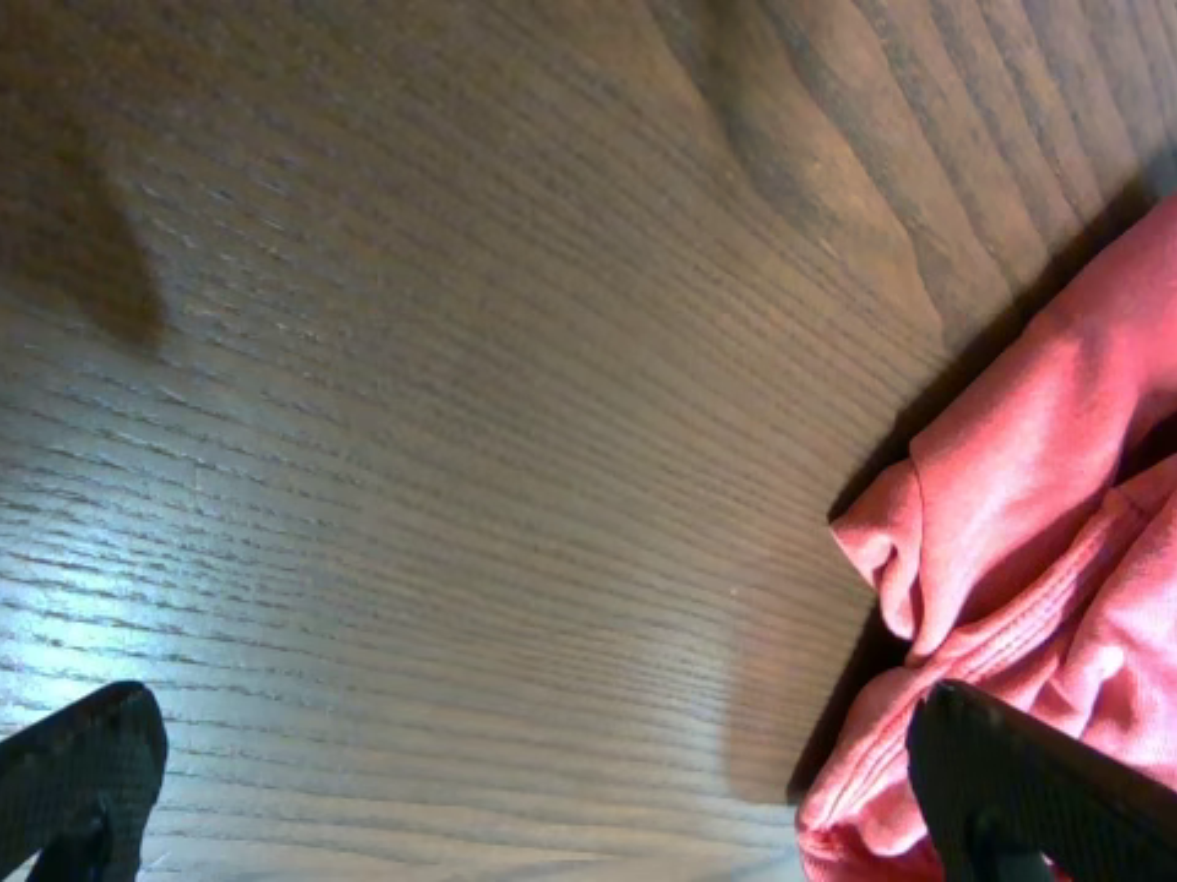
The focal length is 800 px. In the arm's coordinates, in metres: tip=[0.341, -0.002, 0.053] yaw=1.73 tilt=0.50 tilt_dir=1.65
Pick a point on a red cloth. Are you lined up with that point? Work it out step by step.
Red cloth: pixel (1092, 589)
Spot straight below the gripper: (365, 473)
Error right in the image: about 0.191 m
Error up in the image: about -0.067 m
Image right, in the arm's axes = (cos(yaw), sin(yaw)) = (cos(1.73), sin(1.73)) = (-0.159, 0.987)
Image up, in the arm's axes = (-sin(yaw), cos(yaw)) = (-0.987, -0.159)
Move = error right * image right + error up * image up = 0.191 * (-0.159, 0.987) + (-0.067) * (-0.987, -0.159) = (0.036, 0.199) m
Goal = tip + move = (0.341, -0.002) + (0.036, 0.199) = (0.377, 0.197) m
Distance to move = sqrt(0.036^2 + 0.199^2) = 0.202 m
Lined up (within 0.02 m)? 0.202 >= 0.02, so no
